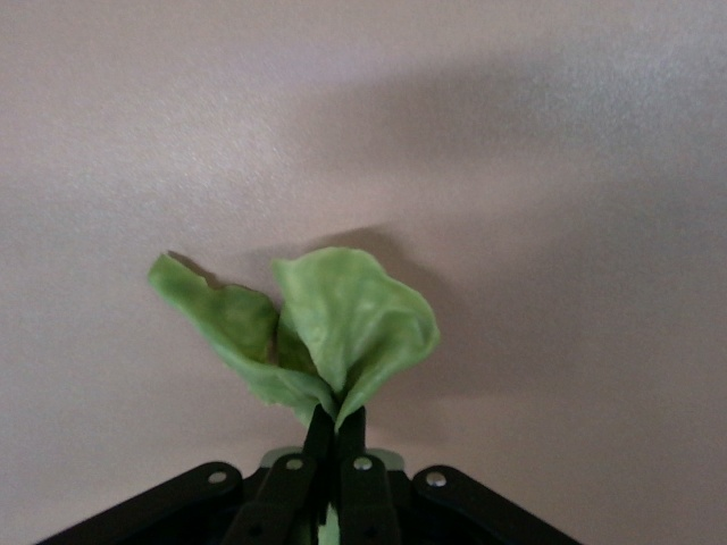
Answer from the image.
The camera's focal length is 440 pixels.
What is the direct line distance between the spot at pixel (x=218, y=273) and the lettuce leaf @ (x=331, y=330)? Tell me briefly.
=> approx 5.3cm
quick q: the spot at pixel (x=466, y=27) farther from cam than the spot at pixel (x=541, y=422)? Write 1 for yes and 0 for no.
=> 0
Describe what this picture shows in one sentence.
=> A black two-fingered gripper pinches a crinkled green leaf, which looks like lettuce, above a plain pinkish-grey surface.
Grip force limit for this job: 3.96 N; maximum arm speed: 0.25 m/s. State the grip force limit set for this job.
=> The grip force limit is 3.96 N.
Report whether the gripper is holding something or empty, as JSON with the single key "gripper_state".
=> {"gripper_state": "holding something"}
